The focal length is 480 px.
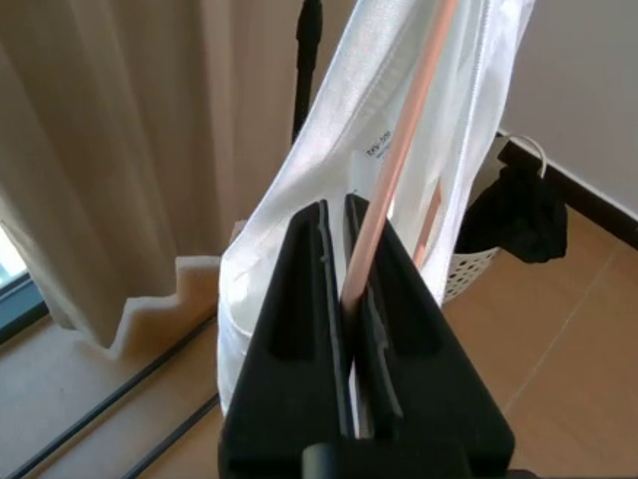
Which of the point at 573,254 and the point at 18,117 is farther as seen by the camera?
the point at 573,254

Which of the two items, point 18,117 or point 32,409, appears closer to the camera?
point 18,117

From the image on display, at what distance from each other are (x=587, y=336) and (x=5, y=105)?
142.1 centimetres

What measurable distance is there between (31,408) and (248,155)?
0.761 meters

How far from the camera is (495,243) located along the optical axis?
3.569 feet

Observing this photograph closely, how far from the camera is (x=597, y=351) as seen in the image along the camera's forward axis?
51.07 inches

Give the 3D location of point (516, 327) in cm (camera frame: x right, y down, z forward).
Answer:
(53.7, 24.2, 131.8)

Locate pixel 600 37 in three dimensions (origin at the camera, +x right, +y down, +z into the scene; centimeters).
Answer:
(74.0, -53.3, 126.5)

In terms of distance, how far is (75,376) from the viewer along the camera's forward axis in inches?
43.48

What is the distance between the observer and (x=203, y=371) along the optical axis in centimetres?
113.9

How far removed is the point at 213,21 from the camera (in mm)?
705

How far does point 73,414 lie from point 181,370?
0.253 m

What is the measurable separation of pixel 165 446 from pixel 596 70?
4.780 feet

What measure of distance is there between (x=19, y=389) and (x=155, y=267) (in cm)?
43.7

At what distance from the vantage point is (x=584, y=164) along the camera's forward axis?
4.920ft

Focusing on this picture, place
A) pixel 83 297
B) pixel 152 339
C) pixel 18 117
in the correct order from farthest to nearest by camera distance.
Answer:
1. pixel 152 339
2. pixel 83 297
3. pixel 18 117

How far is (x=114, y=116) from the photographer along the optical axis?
0.722 metres

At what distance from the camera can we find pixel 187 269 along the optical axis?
1.301 m

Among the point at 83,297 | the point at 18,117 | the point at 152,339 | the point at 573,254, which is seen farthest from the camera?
the point at 573,254

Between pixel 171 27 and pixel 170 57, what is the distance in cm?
4.8

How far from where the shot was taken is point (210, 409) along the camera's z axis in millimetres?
1086

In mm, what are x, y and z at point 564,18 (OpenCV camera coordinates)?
(663, -600, 1299)

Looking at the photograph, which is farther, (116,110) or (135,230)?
(135,230)
